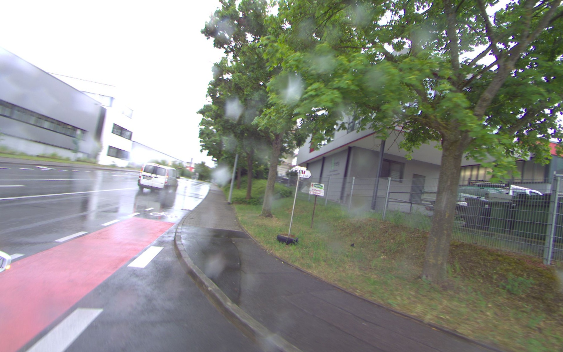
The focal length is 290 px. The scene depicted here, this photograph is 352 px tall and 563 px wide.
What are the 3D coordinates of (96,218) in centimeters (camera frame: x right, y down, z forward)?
(-524, 93, 811)

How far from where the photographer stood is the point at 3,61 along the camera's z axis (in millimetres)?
26850

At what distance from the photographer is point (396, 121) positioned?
16.6 feet

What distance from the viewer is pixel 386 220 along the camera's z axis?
32.7 ft

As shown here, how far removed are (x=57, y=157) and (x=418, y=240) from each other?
38359 millimetres

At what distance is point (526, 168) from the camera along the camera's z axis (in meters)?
22.5

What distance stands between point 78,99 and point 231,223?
38.1m

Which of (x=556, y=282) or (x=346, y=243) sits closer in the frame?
(x=556, y=282)

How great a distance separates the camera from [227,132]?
495 inches

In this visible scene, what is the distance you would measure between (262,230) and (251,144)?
18.0 feet

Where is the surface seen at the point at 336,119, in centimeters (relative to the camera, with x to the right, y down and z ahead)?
(92, -106, 495)

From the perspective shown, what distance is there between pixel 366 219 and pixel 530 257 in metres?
5.06

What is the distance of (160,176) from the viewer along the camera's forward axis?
1845cm

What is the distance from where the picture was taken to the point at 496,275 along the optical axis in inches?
210

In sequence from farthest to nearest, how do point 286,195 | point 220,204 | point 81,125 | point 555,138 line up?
point 81,125 → point 286,195 → point 220,204 → point 555,138

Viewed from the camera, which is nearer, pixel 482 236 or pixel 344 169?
pixel 482 236

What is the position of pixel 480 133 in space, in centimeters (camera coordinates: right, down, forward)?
(272, -67, 398)

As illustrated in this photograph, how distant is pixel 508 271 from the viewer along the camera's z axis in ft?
17.5

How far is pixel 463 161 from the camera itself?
5188 mm

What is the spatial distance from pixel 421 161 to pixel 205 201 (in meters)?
14.3

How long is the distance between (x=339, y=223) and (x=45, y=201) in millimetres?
9553

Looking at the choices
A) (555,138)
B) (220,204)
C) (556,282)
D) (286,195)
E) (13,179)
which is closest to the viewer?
(556,282)

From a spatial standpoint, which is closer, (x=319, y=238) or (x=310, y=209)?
(x=319, y=238)
